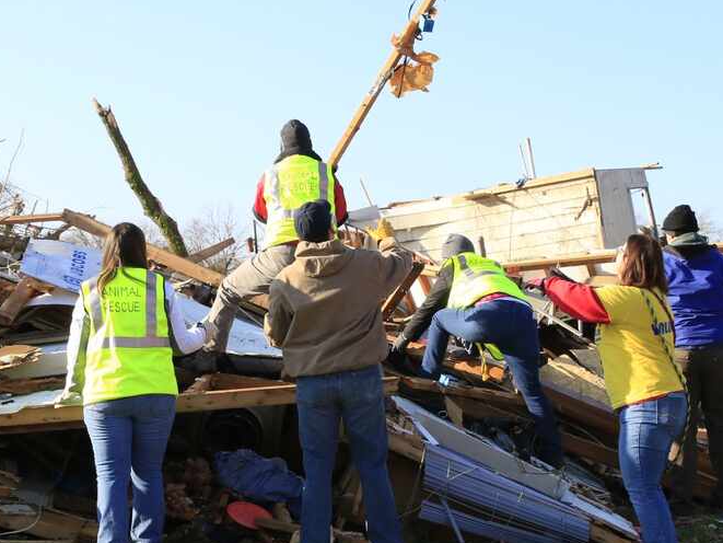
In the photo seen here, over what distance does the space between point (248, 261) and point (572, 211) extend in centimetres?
879

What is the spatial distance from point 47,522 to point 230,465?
1.20m

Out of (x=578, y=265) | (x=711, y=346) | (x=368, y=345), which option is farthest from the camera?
(x=578, y=265)

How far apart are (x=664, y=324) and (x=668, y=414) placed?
48cm

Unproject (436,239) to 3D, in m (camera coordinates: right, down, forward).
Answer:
(1.00, -0.42, 16.85)

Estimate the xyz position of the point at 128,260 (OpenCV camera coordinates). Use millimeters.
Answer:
(-1303, -64, 7020)

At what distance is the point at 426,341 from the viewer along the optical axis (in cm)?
957

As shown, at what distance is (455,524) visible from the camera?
7.91m

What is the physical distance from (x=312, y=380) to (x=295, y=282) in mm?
548

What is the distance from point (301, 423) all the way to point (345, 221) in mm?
1859

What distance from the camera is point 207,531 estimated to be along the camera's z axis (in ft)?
25.4

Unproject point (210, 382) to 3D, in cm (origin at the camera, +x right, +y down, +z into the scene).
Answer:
(-97, 71, 807)

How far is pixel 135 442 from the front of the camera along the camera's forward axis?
6913 mm

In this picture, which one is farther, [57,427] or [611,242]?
[611,242]

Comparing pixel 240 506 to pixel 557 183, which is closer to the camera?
pixel 240 506

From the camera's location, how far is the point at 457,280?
9.00m

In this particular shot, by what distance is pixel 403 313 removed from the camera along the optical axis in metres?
12.7

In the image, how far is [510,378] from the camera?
9900 mm

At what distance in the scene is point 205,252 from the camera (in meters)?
12.4

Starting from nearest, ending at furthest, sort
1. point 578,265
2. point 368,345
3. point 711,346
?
point 368,345 → point 711,346 → point 578,265

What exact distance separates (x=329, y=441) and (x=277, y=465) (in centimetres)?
120

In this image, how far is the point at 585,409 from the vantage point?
32.9 ft

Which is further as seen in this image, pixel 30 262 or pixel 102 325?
pixel 30 262
